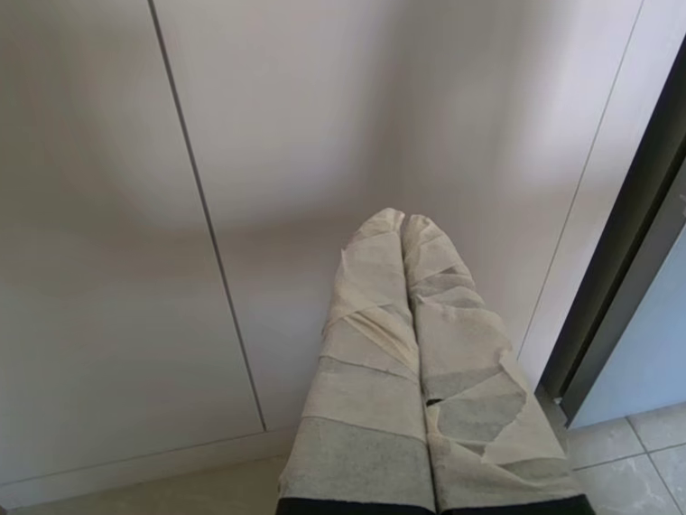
Operator: Need depth of the point at 110,480 from the camera.
A) 104.7 cm
B) 53.8 cm
C) 203.8 cm
Robot: A
Operator: At what distance from the camera does the flat beige cabinet doors @ 41,161 appear?
A) 33.6 cm
B) 20.6 cm
C) 55.0 cm
D) 90.0 cm
Robot: C
Operator: Which is nearer to us in this shot, the point at 236,165 or the point at 597,220?
A) the point at 236,165
B) the point at 597,220
Robot: A
Operator: In this picture, how far from the camera is the point at 607,126?
A) 216.8 cm
B) 122.1 cm
C) 68.8 cm
Robot: C
Operator: Estimate the camera's range to the point at 453,145.
A) 28.8 cm
B) 19.2 cm
C) 65.4 cm
D) 43.4 cm
Robot: C
Operator: Is it the case that the point at 108,323 lies farther from the camera than the point at 143,108?
A) No
B) Yes
Robot: B
